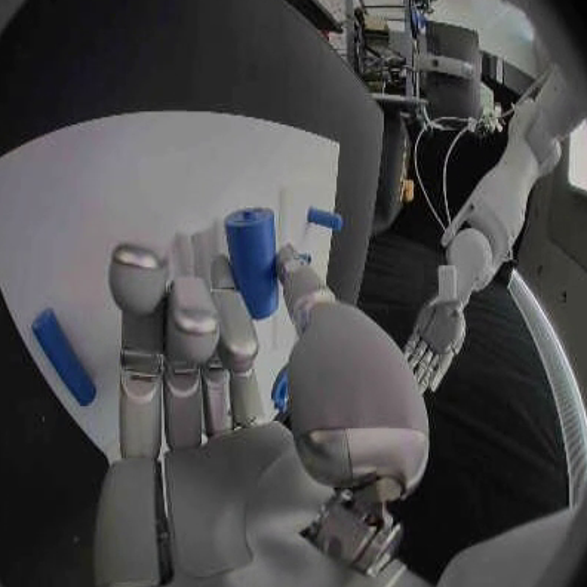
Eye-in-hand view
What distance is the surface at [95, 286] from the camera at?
Its depth is about 0.077m.
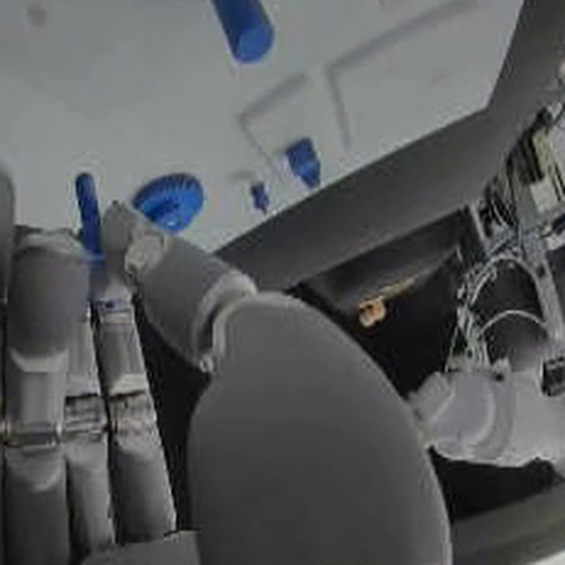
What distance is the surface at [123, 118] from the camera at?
Its depth is about 0.166m.
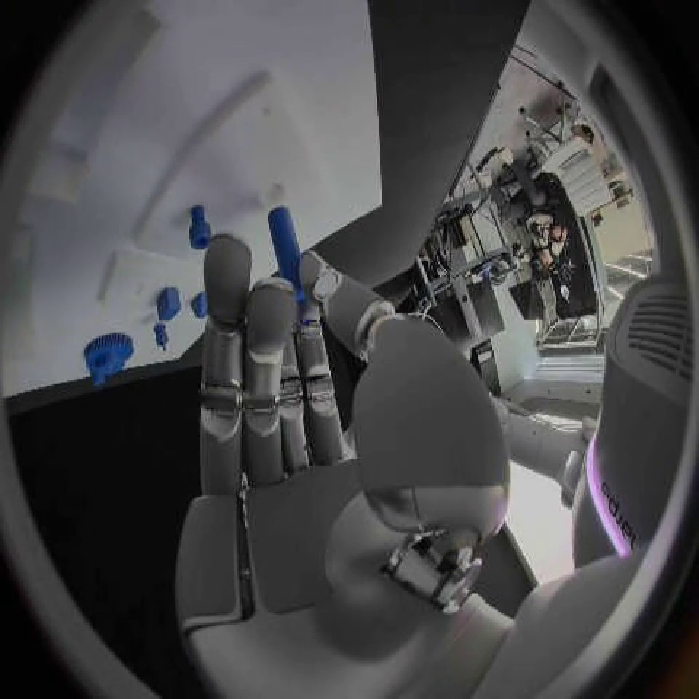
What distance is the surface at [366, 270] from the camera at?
Its depth is about 0.416m.
